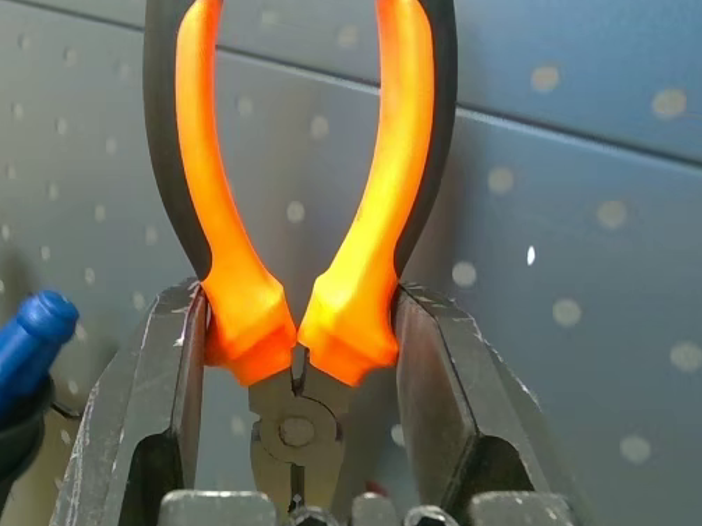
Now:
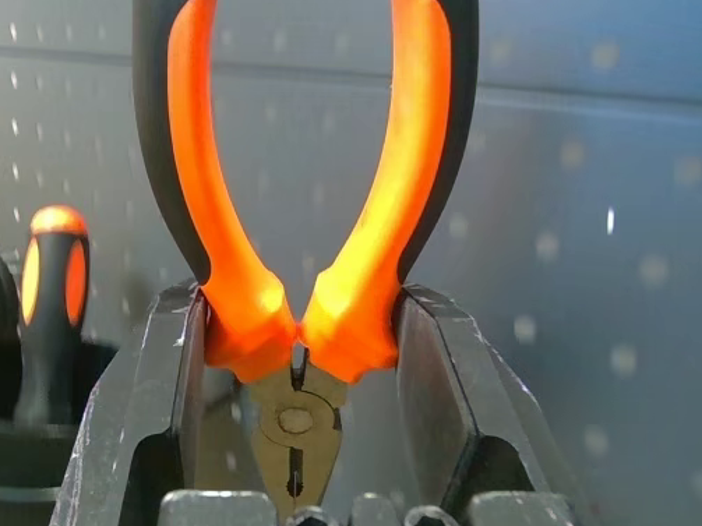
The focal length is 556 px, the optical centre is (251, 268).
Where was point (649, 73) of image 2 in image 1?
[589, 102]
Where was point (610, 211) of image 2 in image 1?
[531, 246]
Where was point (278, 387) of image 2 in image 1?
moved
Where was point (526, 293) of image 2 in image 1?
hidden
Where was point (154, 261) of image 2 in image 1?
[36, 238]
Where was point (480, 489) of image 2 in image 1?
on the gripper
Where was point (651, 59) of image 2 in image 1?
[592, 87]
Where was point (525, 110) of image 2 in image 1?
[459, 124]
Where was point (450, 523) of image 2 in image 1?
on the gripper
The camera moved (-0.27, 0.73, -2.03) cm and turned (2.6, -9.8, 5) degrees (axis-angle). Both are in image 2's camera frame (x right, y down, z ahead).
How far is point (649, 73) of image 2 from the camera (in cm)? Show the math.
Same point in image 1: (589, 102)
Lens distortion: small
Without the rotation = (589, 102) rotated by (-2.6, 9.8, -5) degrees = (712, 73)
Parallax in x = 712 - 649 = 63 px
Pixels from centre = 712 - 251 = 461 px
Depth = (focal length · move right - pixels from centre · move ahead) / parallax = (556 · (-0.27) - 461 · (-2.03)) / 63 = (-150.12 - (-935.83)) / 63 = 785.71 / 63 = 12.5 cm
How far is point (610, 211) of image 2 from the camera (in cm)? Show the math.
Same point in image 1: (531, 246)
Lens distortion: small
Without the rotation = (531, 246) rotated by (-2.6, 9.8, -5) degrees = (660, 239)
Parallax in x = 660 - 610 = 50 px
Pixels from centre = 660 - 251 = 409 px
Depth = (focal length · move right - pixels from centre · move ahead) / parallax = (556 · (-0.27) - 409 · (-2.03)) / 50 = (-150.12 - (-830.27)) / 50 = 680.15 / 50 = 13.6 cm
